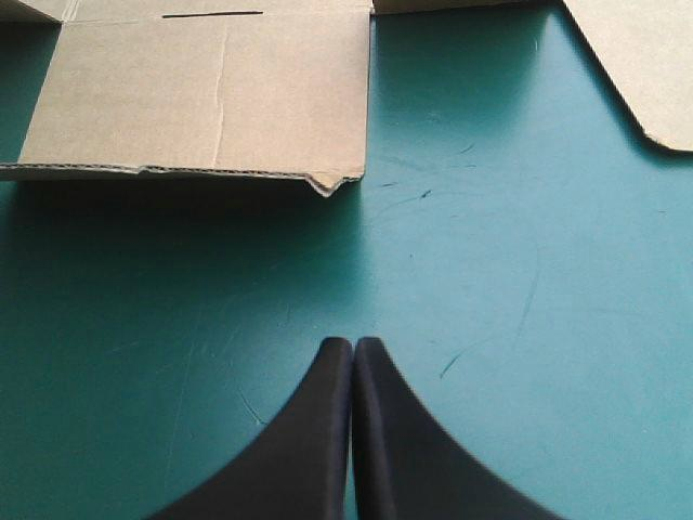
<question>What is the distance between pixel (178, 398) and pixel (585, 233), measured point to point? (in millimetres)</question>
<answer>Approx. 187 mm.</answer>
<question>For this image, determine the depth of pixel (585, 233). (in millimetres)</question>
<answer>Approx. 236 mm.</answer>
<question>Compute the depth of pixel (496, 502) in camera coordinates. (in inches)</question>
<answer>Approx. 2.5 in.</answer>
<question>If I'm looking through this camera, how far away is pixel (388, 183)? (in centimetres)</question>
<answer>Approx. 25.5 cm.</answer>
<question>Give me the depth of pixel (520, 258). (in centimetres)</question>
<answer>Approx. 23.4 cm.</answer>
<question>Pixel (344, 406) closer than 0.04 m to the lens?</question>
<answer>No.</answer>
